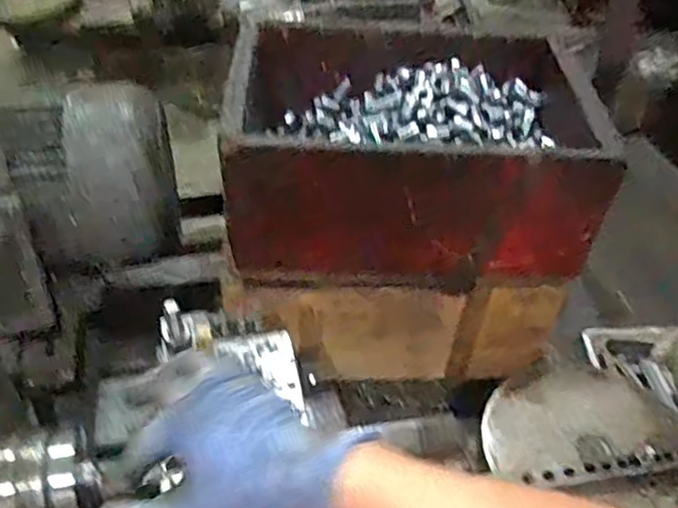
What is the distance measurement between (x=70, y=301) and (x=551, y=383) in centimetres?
51.7

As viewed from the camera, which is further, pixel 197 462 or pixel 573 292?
pixel 573 292

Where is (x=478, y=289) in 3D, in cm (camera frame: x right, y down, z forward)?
(14.3, 3.9, 68.0)

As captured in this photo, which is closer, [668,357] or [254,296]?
[254,296]

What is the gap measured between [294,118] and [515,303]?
0.326m

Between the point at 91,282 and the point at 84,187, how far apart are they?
151 millimetres

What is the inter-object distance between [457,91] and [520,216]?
170 millimetres

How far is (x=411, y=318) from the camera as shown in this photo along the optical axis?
707mm

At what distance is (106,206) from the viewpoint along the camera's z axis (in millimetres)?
649

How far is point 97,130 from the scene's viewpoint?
66.0cm

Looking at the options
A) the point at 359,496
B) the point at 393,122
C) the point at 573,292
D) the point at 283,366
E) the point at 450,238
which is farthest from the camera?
the point at 573,292

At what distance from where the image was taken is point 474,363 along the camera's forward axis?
761 mm

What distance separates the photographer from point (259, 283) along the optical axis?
0.658m

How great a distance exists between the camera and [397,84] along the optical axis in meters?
0.735

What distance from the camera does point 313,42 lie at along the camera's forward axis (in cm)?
74.8

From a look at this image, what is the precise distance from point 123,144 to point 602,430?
0.523 metres

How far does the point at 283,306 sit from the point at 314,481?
1.177 feet

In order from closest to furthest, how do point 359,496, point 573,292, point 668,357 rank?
point 359,496 → point 668,357 → point 573,292

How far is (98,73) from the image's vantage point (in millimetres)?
1382

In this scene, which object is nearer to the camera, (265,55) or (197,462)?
(197,462)

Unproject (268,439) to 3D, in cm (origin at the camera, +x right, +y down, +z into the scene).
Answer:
(-3.6, 9.7, 33.4)

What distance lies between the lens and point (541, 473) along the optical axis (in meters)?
0.530

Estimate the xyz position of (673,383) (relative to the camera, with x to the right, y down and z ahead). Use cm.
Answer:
(40.1, 15.7, 78.4)
